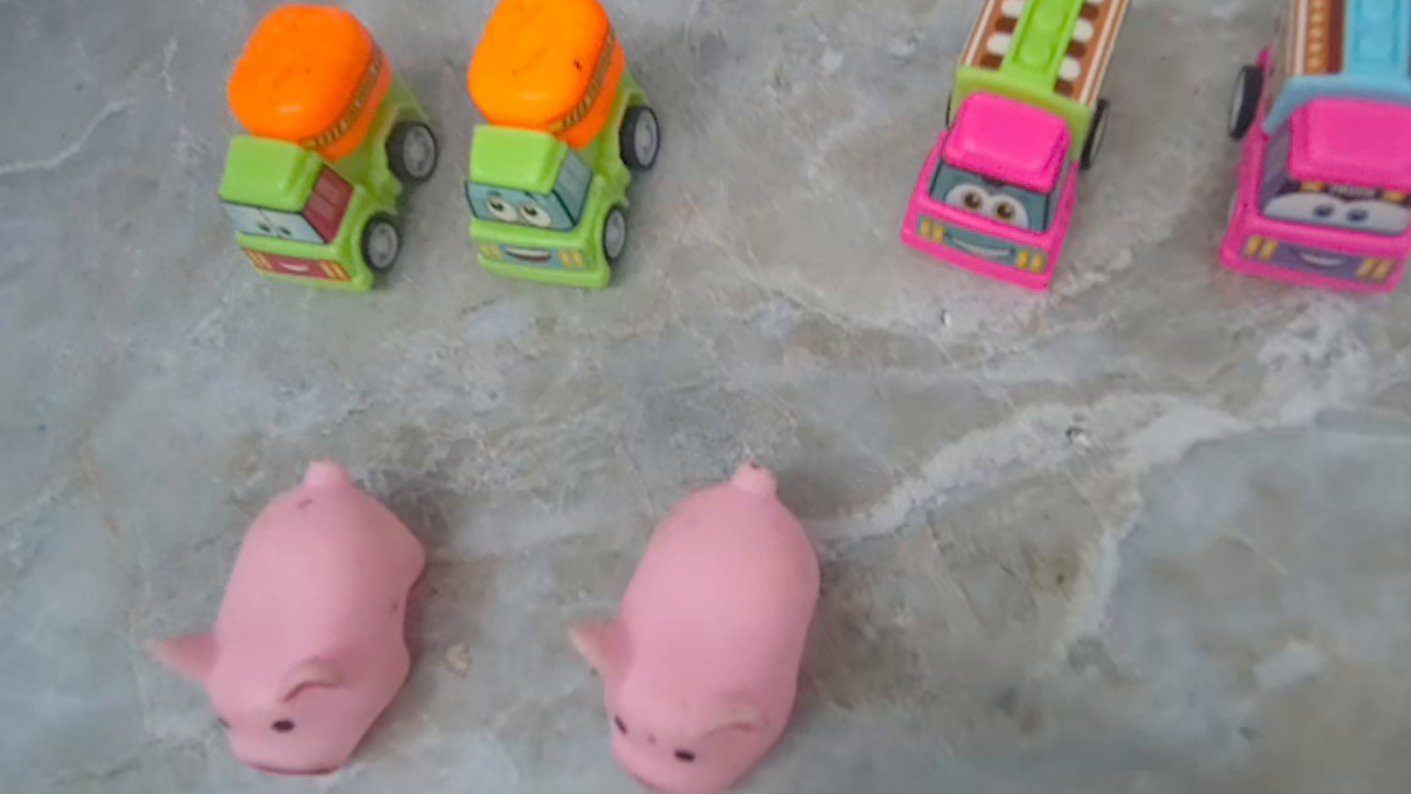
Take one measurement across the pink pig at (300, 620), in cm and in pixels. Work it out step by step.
Physical size ≈ 3.4 cm
Edges: (233, 569), (395, 692)
Size in pixels = sqrt((395 - 233)^2 + (692 - 569)^2) = 203 px
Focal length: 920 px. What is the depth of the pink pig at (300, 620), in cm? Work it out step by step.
Distance from the camera = focal length * physical size / size in pixels = 920 * 3.4 / 203 = 15.4 cm
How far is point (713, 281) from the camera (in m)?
0.193
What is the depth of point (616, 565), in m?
0.174
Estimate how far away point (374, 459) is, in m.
0.191
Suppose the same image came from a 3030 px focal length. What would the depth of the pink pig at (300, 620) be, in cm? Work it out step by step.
Distance from the camera = focal length * physical size / size in pixels = 3030 * 3.4 / 203 = 50.7 cm
